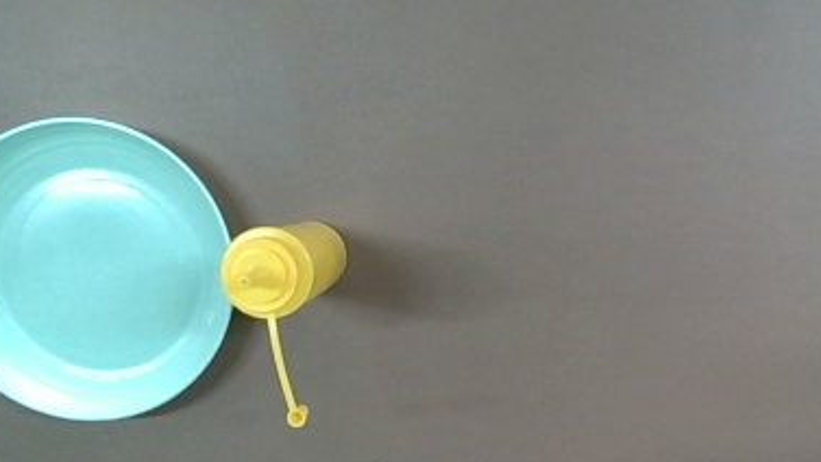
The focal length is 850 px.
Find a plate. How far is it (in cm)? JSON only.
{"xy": [75, 240], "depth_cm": 56.4}
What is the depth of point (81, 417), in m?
0.559
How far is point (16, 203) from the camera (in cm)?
55.6
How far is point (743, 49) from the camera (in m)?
0.564
